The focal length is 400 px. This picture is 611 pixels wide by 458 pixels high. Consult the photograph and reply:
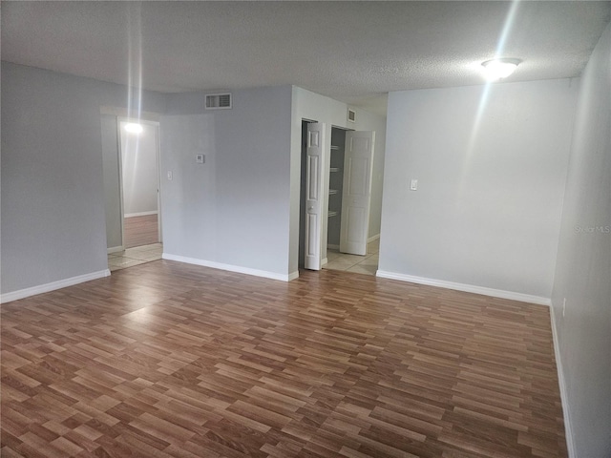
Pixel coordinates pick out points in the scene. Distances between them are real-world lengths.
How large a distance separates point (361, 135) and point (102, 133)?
151 inches

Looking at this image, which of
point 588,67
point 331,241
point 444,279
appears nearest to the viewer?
point 588,67

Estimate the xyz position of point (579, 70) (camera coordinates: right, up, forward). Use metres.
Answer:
(2.39, 1.38, 3.49)

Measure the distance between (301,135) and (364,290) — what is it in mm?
2039

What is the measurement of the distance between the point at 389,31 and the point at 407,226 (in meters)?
2.69

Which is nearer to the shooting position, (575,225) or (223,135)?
(575,225)

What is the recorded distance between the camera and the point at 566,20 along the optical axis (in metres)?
2.30

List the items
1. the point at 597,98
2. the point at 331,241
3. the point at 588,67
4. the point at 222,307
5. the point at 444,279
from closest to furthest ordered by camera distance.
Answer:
the point at 597,98 → the point at 588,67 → the point at 222,307 → the point at 444,279 → the point at 331,241

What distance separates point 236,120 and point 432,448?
4.10 meters

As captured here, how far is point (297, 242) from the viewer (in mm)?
5062

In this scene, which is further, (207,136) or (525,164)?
(207,136)

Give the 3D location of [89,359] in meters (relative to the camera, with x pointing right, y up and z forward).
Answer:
(-1.57, -0.95, 2.91)

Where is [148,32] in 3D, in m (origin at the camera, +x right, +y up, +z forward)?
(-1.07, 1.33, 2.72)

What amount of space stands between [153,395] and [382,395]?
1.43 m

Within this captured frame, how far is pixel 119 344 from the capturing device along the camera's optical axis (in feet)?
10.3

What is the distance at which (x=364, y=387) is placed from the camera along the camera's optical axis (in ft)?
8.59

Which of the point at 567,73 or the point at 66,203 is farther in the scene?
the point at 66,203

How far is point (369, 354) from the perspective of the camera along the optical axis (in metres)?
3.07

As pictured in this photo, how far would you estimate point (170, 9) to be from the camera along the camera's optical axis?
228 cm

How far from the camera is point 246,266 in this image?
17.0 feet

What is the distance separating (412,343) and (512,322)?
3.75 feet

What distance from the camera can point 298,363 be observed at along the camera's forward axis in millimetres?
2918

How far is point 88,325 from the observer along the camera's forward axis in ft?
11.4
